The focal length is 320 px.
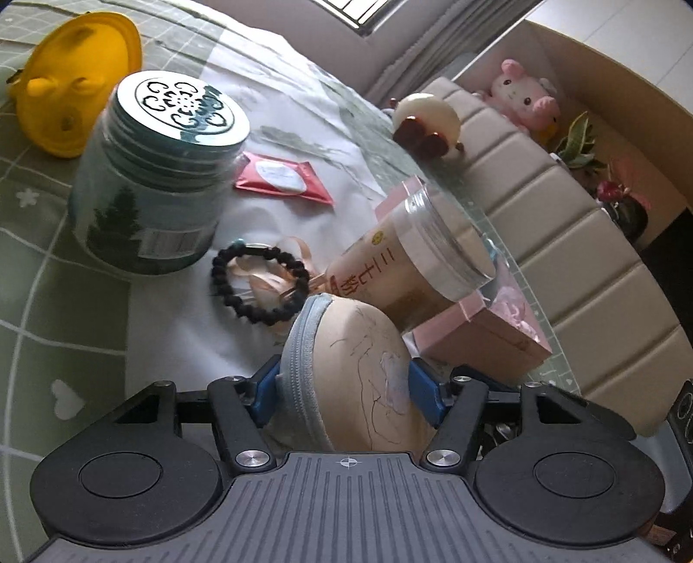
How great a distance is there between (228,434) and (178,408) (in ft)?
0.08

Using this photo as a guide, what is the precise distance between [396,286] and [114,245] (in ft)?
0.48

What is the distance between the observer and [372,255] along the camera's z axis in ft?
0.63

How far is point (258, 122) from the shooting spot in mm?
326

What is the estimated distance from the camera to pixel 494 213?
846 mm

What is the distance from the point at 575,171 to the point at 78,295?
4.506 ft

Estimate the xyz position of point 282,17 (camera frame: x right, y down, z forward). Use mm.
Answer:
(-384, -1572, 1381)

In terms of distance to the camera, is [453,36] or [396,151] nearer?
[396,151]

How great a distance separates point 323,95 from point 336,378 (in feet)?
2.31

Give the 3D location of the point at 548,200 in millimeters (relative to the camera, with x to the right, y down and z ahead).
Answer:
(541, -234, 734)

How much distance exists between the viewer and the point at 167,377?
0.11m

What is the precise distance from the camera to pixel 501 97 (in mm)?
1152

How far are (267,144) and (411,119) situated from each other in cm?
67.1

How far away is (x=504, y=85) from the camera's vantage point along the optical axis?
1.12 meters

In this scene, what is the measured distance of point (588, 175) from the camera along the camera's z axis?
0.94m

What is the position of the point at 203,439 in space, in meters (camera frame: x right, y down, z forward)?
(-0.055, 0.057, 0.104)

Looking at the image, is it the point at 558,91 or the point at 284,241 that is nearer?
the point at 284,241

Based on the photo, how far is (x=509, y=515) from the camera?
0.136 ft

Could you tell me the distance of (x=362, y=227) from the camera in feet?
1.03

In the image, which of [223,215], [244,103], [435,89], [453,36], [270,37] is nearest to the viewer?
[223,215]

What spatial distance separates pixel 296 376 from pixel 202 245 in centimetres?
7.9

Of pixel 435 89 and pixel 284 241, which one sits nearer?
pixel 284 241

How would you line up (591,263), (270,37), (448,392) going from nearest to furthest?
1. (448,392)
2. (591,263)
3. (270,37)
